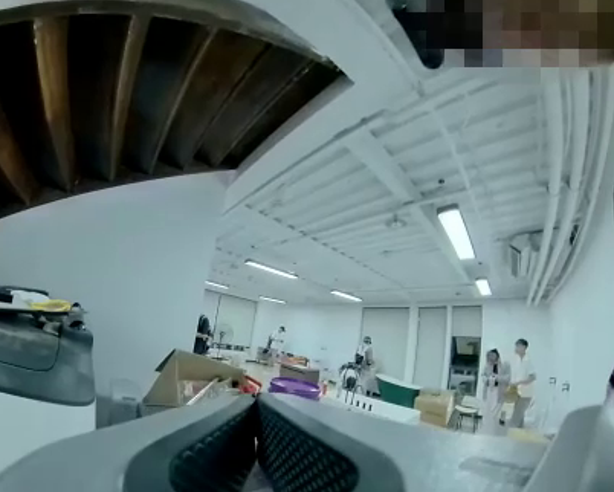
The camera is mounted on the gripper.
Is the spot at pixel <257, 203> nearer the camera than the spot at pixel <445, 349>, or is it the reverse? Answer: That would be the spot at pixel <257, 203>.
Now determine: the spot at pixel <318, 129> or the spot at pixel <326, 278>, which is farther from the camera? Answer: Looks like the spot at pixel <326, 278>.
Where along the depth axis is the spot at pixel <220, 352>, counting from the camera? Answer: 4.70 metres.
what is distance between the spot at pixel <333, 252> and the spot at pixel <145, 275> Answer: approx 2.89 metres
